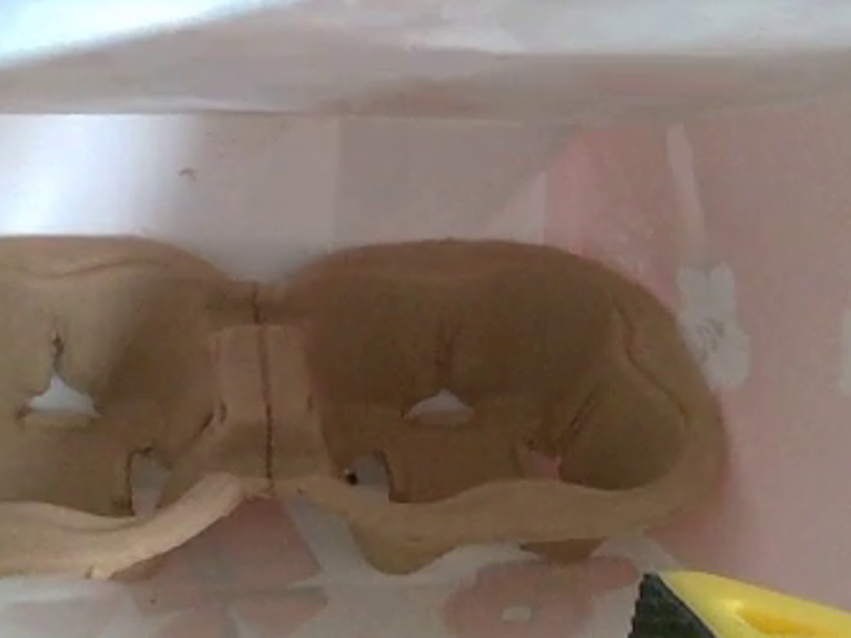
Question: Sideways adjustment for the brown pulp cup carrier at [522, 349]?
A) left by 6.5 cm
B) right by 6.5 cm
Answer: B

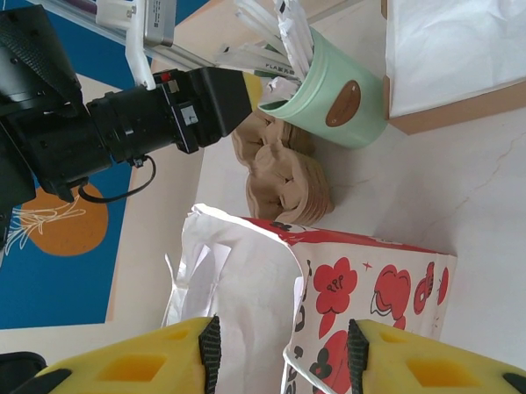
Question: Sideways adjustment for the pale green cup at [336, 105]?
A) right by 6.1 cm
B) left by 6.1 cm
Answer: A

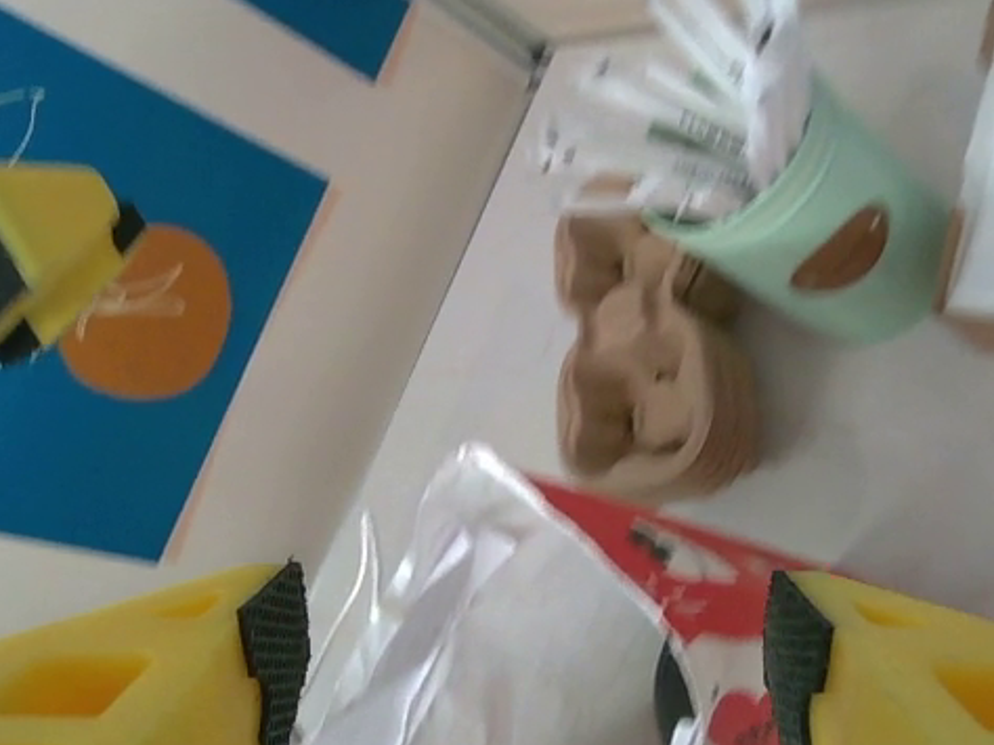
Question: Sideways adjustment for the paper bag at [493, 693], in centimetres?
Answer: Left by 1.6 cm.

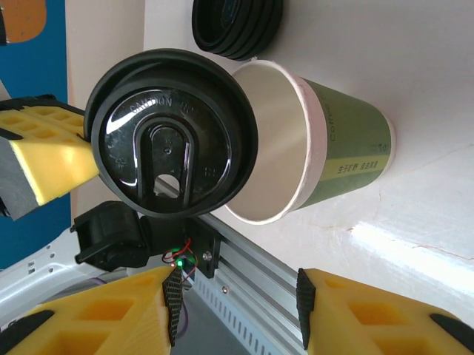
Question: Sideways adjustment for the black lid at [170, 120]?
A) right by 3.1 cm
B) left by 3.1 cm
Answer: B

